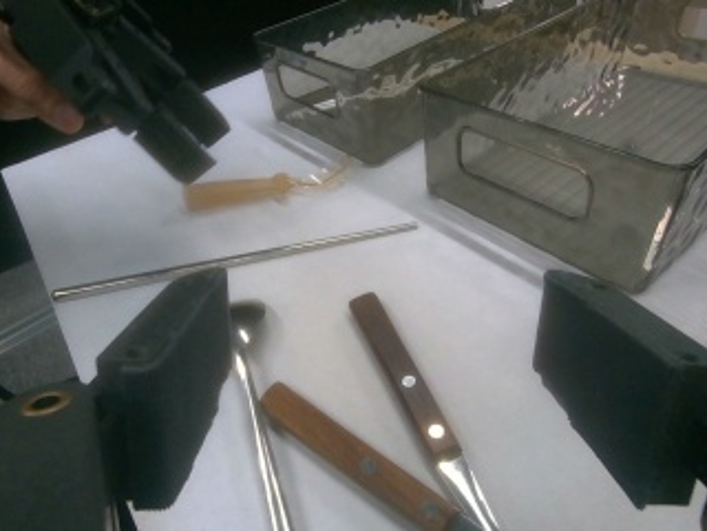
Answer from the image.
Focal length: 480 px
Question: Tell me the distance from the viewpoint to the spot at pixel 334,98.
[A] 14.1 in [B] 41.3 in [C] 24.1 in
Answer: [A] 14.1 in

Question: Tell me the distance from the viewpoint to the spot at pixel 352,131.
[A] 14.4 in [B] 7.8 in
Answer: [A] 14.4 in

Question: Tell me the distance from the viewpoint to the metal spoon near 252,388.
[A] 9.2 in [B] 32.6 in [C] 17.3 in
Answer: [A] 9.2 in

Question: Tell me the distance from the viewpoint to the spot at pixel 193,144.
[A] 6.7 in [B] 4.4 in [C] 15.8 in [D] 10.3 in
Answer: [D] 10.3 in

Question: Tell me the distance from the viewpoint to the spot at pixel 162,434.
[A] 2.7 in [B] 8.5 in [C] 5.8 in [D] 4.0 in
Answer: [A] 2.7 in

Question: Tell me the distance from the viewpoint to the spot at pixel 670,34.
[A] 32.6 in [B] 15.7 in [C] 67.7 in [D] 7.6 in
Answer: [B] 15.7 in

